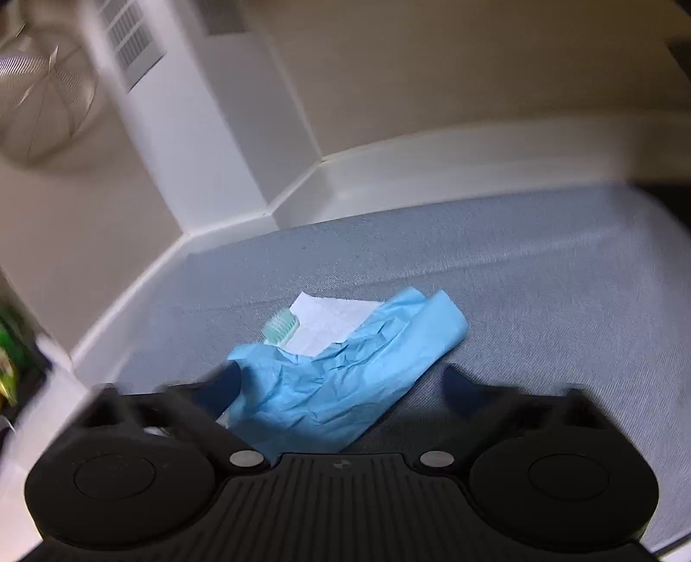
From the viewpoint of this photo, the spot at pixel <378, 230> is ten inches away.
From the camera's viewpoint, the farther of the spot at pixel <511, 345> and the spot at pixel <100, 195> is the spot at pixel <100, 195>.
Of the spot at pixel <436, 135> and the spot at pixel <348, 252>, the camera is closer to the spot at pixel <348, 252>.
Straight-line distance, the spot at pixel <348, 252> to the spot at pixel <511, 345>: six inches.
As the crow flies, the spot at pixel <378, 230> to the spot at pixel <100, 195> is twelve inches.
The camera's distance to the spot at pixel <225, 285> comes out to eleven inches.
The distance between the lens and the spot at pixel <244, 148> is eleven inches.
